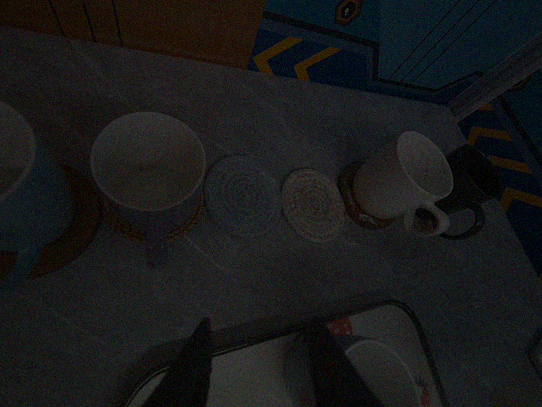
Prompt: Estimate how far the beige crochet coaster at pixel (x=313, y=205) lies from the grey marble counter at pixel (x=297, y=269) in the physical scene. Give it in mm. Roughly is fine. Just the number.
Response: 90

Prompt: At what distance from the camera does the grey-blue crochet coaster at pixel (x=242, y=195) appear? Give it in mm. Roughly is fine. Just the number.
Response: 300

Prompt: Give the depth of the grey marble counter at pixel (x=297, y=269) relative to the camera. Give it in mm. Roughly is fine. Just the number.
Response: 299

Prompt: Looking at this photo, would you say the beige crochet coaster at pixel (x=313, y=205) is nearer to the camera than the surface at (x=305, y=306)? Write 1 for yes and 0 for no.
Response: 0

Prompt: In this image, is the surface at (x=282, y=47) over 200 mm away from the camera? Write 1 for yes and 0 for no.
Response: 1

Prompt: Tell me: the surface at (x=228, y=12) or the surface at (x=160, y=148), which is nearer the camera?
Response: surface at (x=160, y=148)

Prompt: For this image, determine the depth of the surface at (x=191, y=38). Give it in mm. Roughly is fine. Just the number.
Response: 359

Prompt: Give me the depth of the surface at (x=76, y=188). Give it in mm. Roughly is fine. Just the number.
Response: 230

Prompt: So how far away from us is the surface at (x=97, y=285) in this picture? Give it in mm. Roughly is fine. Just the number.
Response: 218

